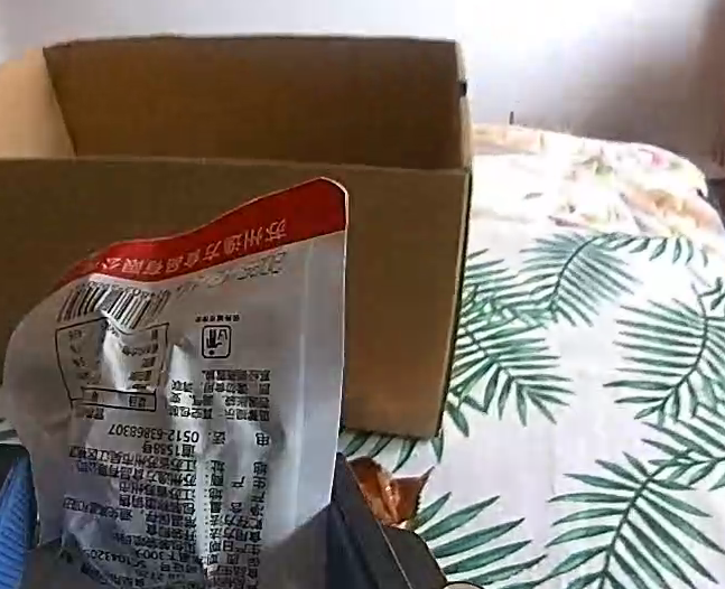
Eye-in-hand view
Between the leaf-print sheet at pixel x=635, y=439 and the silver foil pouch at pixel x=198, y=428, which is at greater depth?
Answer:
the leaf-print sheet
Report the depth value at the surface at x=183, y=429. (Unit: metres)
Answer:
0.099 metres
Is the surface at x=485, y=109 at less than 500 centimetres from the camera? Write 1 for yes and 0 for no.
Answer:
1
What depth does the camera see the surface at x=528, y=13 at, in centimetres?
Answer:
192.3 centimetres
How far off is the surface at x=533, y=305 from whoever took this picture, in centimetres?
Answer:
38.8 centimetres
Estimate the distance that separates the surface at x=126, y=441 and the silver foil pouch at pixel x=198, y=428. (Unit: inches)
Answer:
0.5 inches
